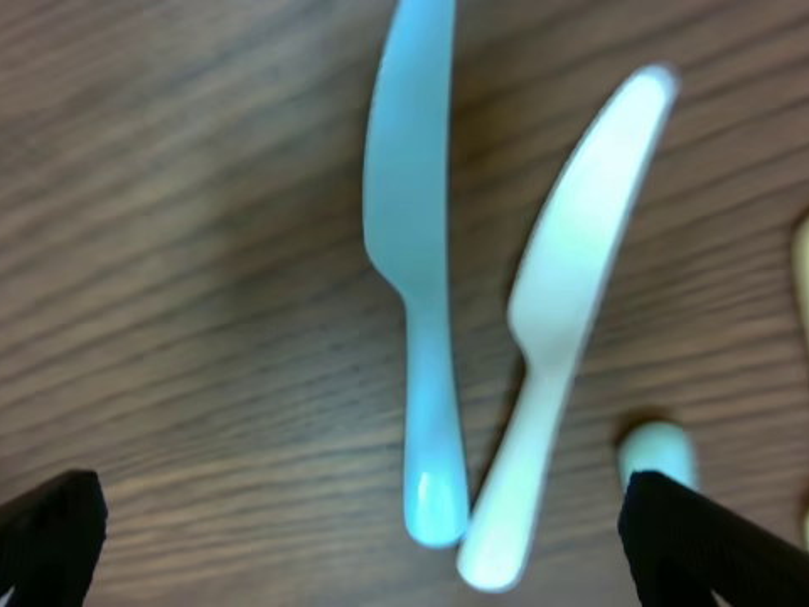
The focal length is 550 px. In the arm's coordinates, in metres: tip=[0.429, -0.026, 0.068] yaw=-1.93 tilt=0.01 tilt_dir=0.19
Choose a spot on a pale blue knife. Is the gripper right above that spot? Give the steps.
Pale blue knife: pixel (405, 166)
Where the gripper would land: (357, 315)
Gap right in the picture ≈ 0.012 m
Gap up in the picture ≈ 0.044 m
Picture right, in the arm's axes = (cos(yaw), sin(yaw)) = (cos(-1.93), sin(-1.93)) = (-0.352, -0.936)
Picture up, in the arm's axes = (-sin(yaw), cos(yaw)) = (0.936, -0.352)
Move = gap right × picture right + gap up × picture up = 0.012 × (-0.352, -0.936) + 0.044 × (0.936, -0.352) = (0.037, -0.027) m
Target = tip + move = (0.429, -0.026) + (0.037, -0.027) = (0.466, -0.053) m
Distance to move = √(0.037² + (-0.027)²) = 0.046 m
Lined up (within 0.02 m)? 0.046 ≥ 0.02, so no
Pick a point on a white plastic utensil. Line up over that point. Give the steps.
White plastic utensil: pixel (570, 253)
Where the gripper would land: (357, 315)
Gap right in the picture ≈ 0.059 m
Gap up in the picture ≈ 0.021 m
Picture right, in the arm's axes = (cos(yaw), sin(yaw)) = (cos(-1.93), sin(-1.93)) = (-0.352, -0.936)
Picture up, in the arm's axes = (-sin(yaw), cos(yaw)) = (0.936, -0.352)
Move = gap right × picture right + gap up × picture up = 0.059 × (-0.352, -0.936) + 0.021 × (0.936, -0.352) = (-0.001, -0.063) m
Target = tip + move = (0.429, -0.026) + (-0.001, -0.063) = (0.428, -0.089) m
Distance to move = √((-0.001)² + (-0.063)²) = 0.063 m
Lined up to begin with (within 0.02 m)? 0.063 ≥ 0.02, so no
